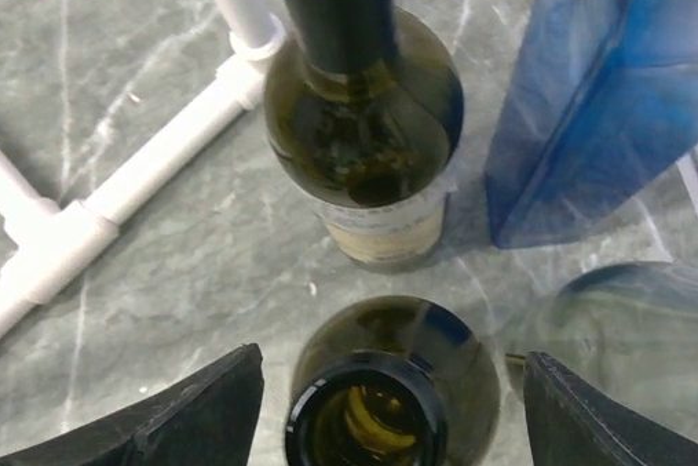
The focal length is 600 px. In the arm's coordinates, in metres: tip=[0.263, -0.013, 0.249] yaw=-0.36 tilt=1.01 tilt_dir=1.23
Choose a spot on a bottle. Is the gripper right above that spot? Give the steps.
Bottle: pixel (364, 90)
Going straight down, the gripper lands at: (389, 361)
Gap right in the picture: about -0.009 m
Gap up in the picture: about 0.082 m
Picture right, in the arm's axes = (cos(yaw), sin(yaw)) = (cos(-0.36), sin(-0.36)) = (0.936, -0.352)
Picture up, in the arm's axes = (-sin(yaw), cos(yaw)) = (0.352, 0.936)
Move = gap right * picture right + gap up * picture up = -0.009 * (0.936, -0.352) + 0.082 * (0.352, 0.936) = (0.020, 0.080) m
Goal = tip + move = (0.263, -0.013) + (0.020, 0.080) = (0.283, 0.067) m
Distance to move = sqrt(0.020^2 + 0.080^2) = 0.082 m
Lined up (within 0.02 m)? 0.082 >= 0.02, so no
